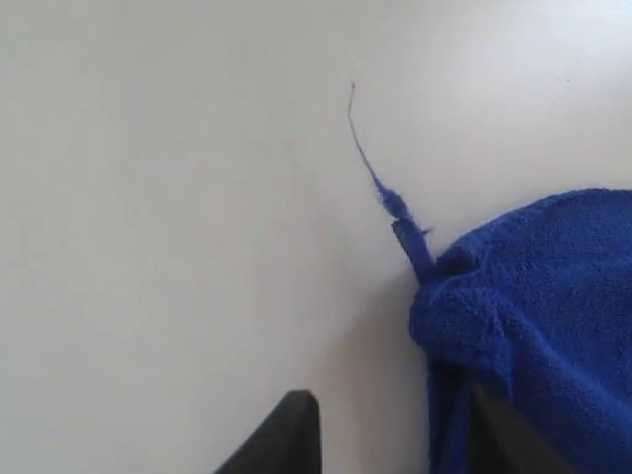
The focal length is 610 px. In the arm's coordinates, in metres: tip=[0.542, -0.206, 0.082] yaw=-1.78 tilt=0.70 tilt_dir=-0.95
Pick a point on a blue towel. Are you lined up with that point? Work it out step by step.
Blue towel: at (620, 311)
Where the gripper would land if lowered straight down: (281, 409)
Offset right in the picture ≈ 0.110 m
Offset up in the picture ≈ 0.030 m
Picture right, in the arm's axes = (cos(yaw), sin(yaw)) = (cos(-1.78), sin(-1.78)) = (-0.208, -0.978)
Picture up, in the arm's axes = (-sin(yaw), cos(yaw)) = (0.978, -0.208)
Move = offset right × picture right + offset up × picture up = 0.110 × (-0.208, -0.978) + 0.030 × (0.978, -0.208) = (0.006, -0.114) m
Goal = tip + move = (0.542, -0.206) + (0.006, -0.114) = (0.548, -0.320) m
Distance to move = √(0.006² + (-0.114)²) = 0.114 m
Lined up (within 0.02 m)? 0.114 ≥ 0.02, so no
